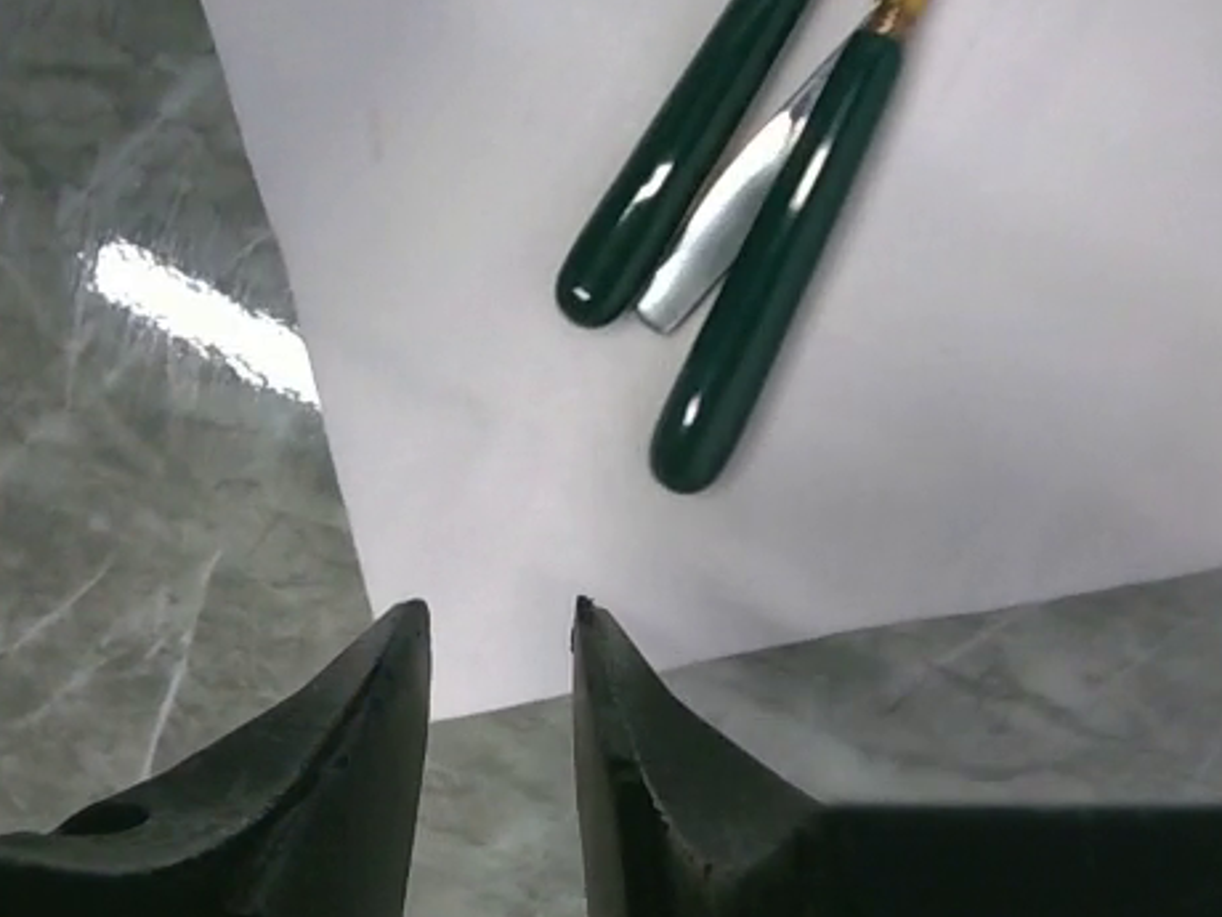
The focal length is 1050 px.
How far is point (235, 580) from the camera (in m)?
0.221
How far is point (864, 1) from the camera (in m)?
0.175
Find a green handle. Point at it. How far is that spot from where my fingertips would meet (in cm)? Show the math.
Where the fingertips would meet: pixel (495, 629), depth ≈ 14.9 cm
Green handle: pixel (710, 405), depth ≈ 18.7 cm
Forward = object depth - fingertip depth = 18.7 - 14.9 = 3.8 cm
Right of the fingertips ≈ 3.7 cm
Down from the fingertips ≈ -3.5 cm
Total distance = √(forward² + right² + down²) = √(3.8² + 3.7² + (-3.5)²) = 6.4 cm
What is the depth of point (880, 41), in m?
0.171
